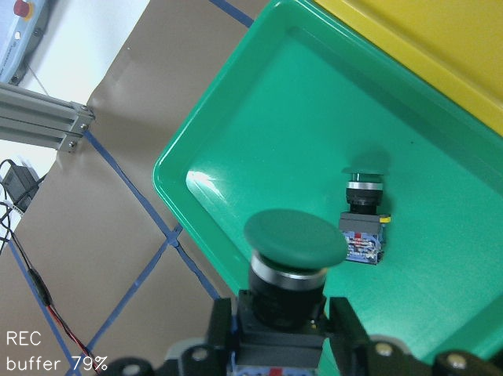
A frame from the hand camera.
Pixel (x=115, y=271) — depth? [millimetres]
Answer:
Approx. 465 millimetres.
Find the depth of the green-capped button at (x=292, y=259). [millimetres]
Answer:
Approx. 129 millimetres.
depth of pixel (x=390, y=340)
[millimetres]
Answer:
Approx. 115 millimetres.
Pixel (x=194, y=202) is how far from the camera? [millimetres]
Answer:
Approx. 406 millimetres.
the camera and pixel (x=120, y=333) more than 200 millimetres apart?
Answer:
Yes.
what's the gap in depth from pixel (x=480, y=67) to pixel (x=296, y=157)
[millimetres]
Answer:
Approx. 70 millimetres.
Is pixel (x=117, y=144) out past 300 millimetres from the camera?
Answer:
Yes.
